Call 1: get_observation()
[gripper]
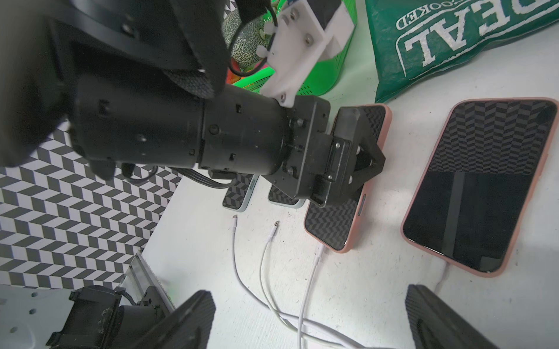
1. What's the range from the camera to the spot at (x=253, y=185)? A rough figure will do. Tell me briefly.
365mm, roughly.
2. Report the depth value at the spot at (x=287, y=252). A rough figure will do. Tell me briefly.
That's 260mm.
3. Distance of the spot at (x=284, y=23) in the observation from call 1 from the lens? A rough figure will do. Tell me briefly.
I'd say 143mm.
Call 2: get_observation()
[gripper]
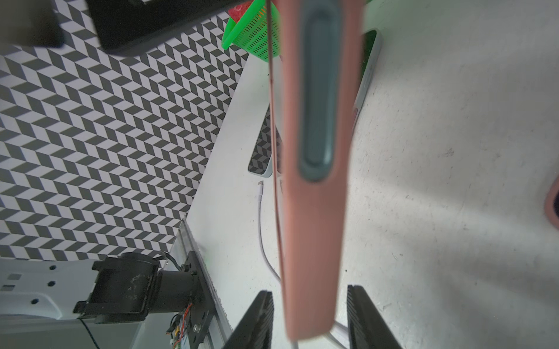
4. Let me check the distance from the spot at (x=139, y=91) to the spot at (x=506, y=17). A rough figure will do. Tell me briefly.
It comes to 644mm.
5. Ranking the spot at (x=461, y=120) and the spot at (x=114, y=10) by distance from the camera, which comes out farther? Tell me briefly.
The spot at (x=461, y=120) is the more distant one.
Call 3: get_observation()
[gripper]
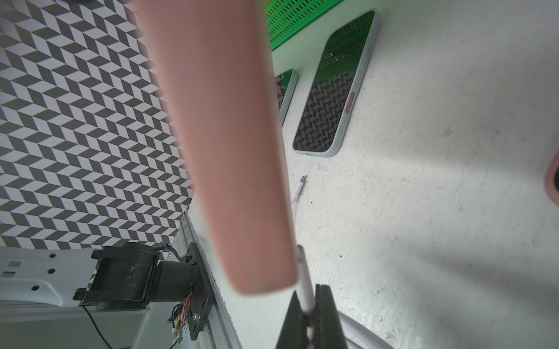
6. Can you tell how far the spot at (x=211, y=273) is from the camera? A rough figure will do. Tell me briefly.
Roughly 323mm.
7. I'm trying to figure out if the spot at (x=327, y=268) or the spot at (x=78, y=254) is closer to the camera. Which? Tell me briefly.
It's the spot at (x=327, y=268).
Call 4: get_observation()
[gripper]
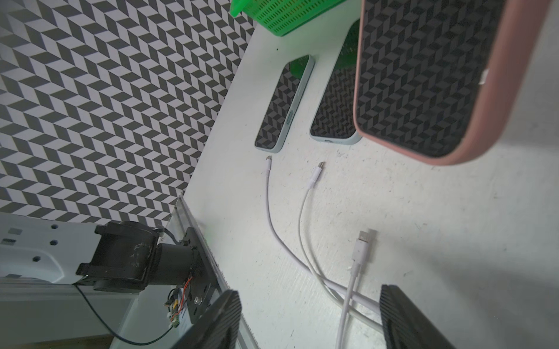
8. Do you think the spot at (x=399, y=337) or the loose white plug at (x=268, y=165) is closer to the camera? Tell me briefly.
I'd say the spot at (x=399, y=337).
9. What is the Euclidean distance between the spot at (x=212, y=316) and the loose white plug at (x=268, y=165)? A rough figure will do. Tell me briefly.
Looks like 231mm.
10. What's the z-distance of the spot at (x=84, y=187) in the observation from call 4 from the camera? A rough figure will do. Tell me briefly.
Roughly 506mm from the viewpoint.
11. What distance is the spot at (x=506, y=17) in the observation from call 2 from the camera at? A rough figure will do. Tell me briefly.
Roughly 123mm.
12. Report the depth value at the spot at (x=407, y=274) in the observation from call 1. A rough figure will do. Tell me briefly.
It's about 168mm away.
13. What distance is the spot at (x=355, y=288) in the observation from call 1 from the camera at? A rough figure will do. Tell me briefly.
189mm from the camera.
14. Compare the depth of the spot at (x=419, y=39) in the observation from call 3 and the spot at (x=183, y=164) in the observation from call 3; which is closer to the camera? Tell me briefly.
The spot at (x=419, y=39) in the observation from call 3 is closer.
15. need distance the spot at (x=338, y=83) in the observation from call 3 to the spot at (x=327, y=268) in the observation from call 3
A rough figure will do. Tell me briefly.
Around 171mm.
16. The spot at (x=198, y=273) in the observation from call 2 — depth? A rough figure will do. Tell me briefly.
358mm, roughly.
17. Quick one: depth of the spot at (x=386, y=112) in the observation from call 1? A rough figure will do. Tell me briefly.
Close to 188mm.
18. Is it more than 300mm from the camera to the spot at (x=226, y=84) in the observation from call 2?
yes
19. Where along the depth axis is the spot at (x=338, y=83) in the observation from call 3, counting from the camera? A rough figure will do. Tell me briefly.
The camera is 208mm from the spot at (x=338, y=83) in the observation from call 3.
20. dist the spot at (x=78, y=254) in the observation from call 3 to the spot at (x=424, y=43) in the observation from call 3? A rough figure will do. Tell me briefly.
Somewhere around 440mm.
